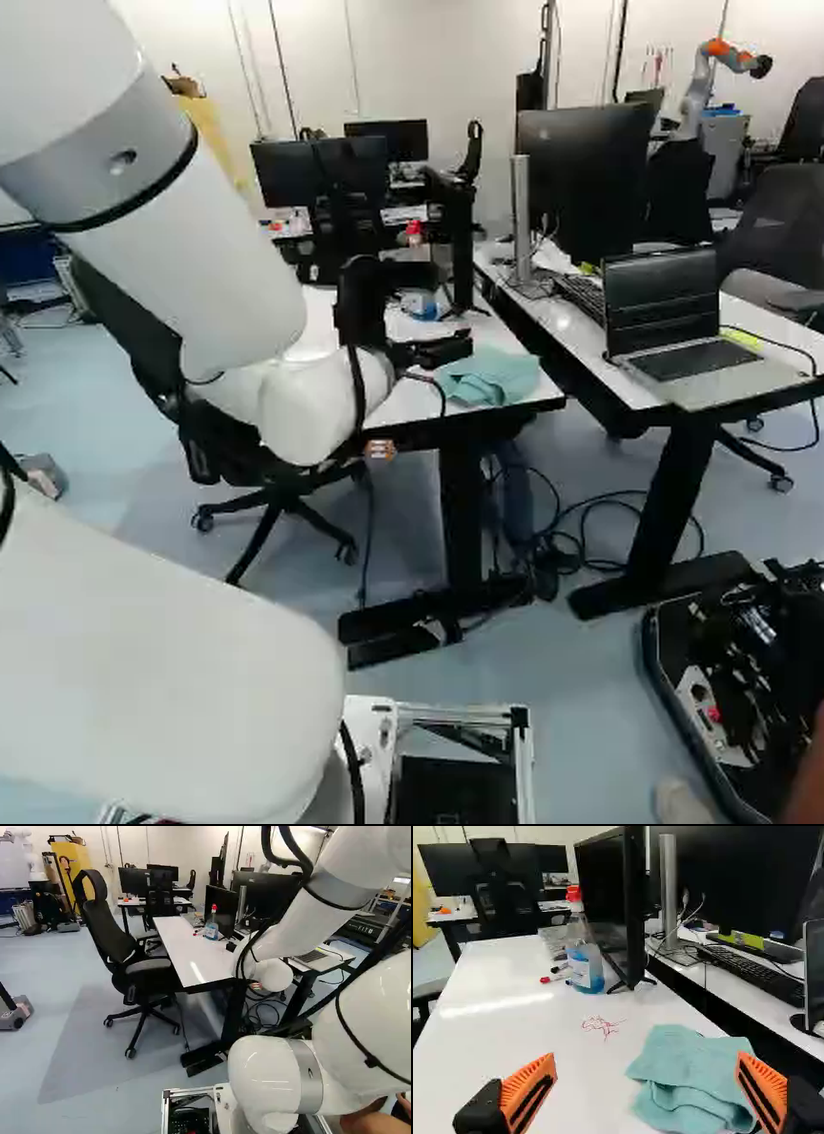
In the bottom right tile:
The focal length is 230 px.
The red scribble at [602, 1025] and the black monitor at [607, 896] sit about 13 inches from each other.
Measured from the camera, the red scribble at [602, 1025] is 20 inches away.
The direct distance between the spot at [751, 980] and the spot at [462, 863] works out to 69 inches.
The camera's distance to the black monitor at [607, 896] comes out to 23 inches.
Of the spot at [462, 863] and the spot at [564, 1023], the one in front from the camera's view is the spot at [564, 1023].
